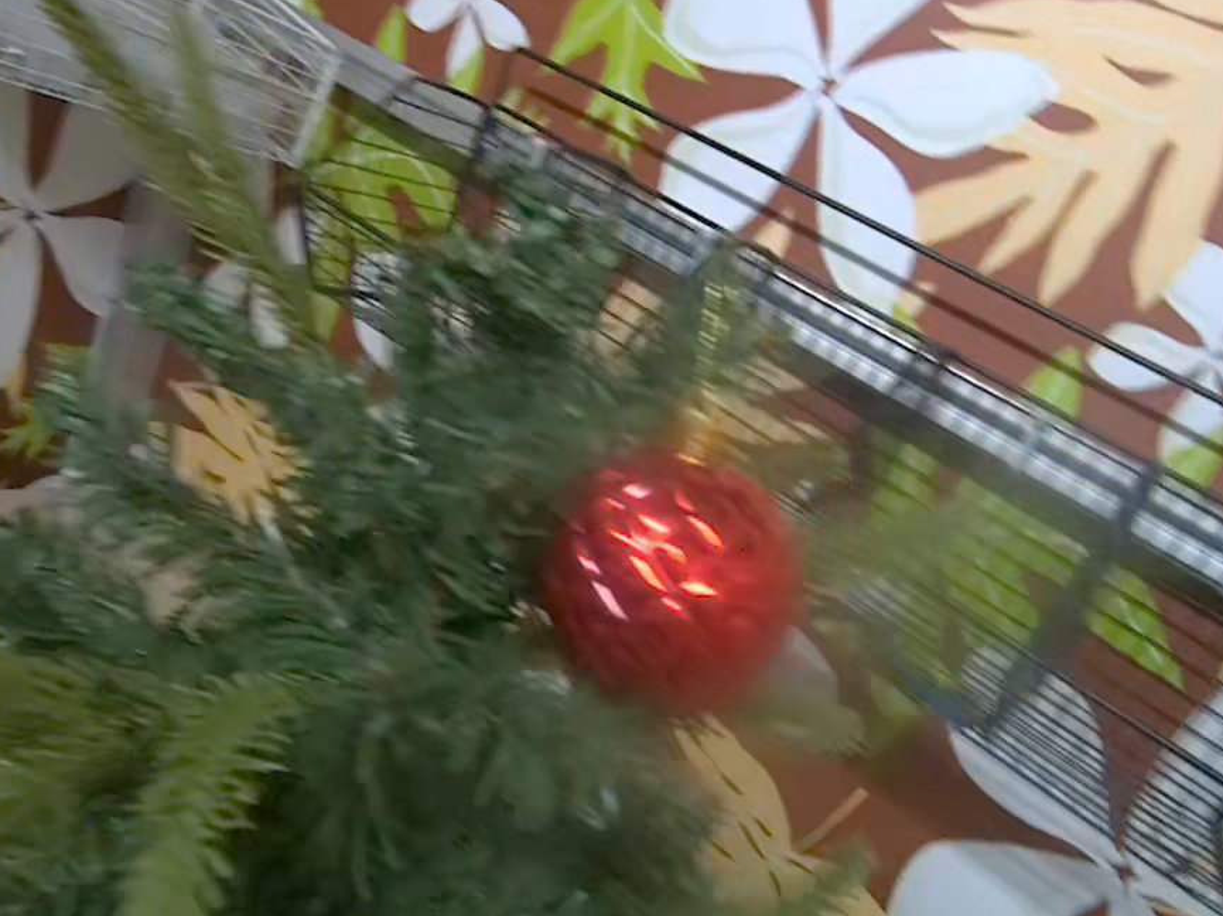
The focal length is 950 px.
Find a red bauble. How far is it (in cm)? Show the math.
Pixel: (666, 583)
Edge pixels: (550, 548), (795, 617)
Span in pixels = √((795 − 550)² + (617 − 548)²) = 255 px
Actual span ≈ 5.1 cm
Distance = focal length × actual span / span in pixels = 950 × 5.1 / 255 = 19.0 cm
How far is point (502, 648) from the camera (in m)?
0.215
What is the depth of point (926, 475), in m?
0.540
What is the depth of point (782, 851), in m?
0.617
